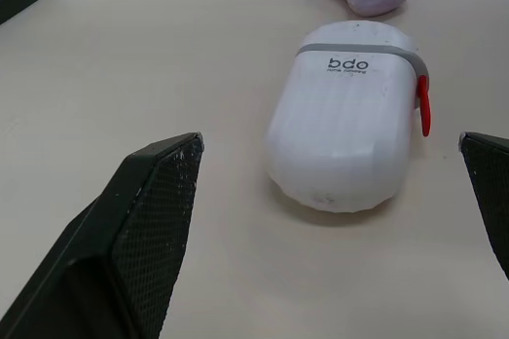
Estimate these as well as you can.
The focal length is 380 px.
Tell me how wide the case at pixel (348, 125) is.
Looks like 61 millimetres.
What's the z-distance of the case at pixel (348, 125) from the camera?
Depth: 151 millimetres.
